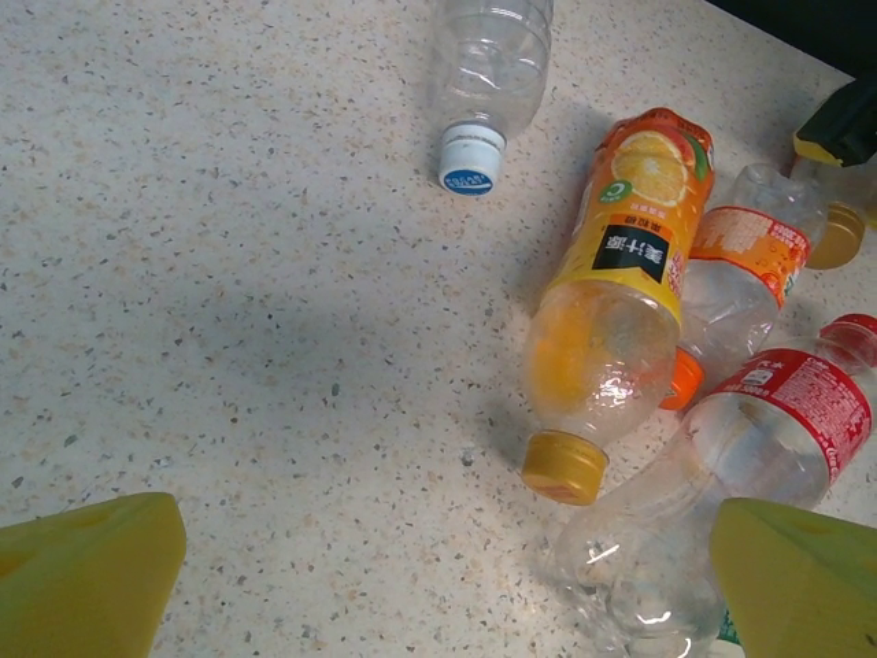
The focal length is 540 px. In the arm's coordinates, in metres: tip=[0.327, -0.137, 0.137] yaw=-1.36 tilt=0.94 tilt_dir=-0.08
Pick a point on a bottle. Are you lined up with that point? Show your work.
Bottle: pixel (604, 329)
Where the gripper would land, going straight down: (324, 541)
Offset right in the image ≈ 0.091 m
Offset up in the image ≈ 0.077 m
Image right, in the arm's axes = (cos(yaw), sin(yaw)) = (cos(-1.36), sin(-1.36)) = (0.209, -0.978)
Image up, in the arm's axes = (-sin(yaw), cos(yaw)) = (0.978, 0.209)
Move = offset right × image right + offset up × image up = 0.091 × (0.209, -0.978) + 0.077 × (0.978, 0.209) = (0.094, -0.073) m
New position = tip + move = (0.327, -0.137) + (0.094, -0.073) = (0.421, -0.210) m
Length of the move = √(0.094² + (-0.073)²) = 0.119 m
Lined up (within 0.02 m)? 0.119 ≥ 0.02, so no
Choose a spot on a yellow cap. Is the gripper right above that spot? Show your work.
Yellow cap: pixel (565, 465)
Where the gripper would land, going straight down: (324, 541)
Offset right in the image ≈ 0.078 m
Offset up in the image ≈ 0.026 m
Image right, in the arm's axes = (cos(yaw), sin(yaw)) = (cos(-1.36), sin(-1.36)) = (0.209, -0.978)
Image up, in the arm's axes = (-sin(yaw), cos(yaw)) = (0.978, 0.209)
Move = offset right × image right + offset up × image up = 0.078 × (0.209, -0.978) + 0.026 × (0.978, 0.209) = (0.042, -0.071) m
New position = tip + move = (0.327, -0.137) + (0.042, -0.071) = (0.369, -0.208) m
Length of the move = √(0.042² + (-0.071)²) = 0.082 m
Lined up (within 0.02 m)? 0.082 ≥ 0.02, so no
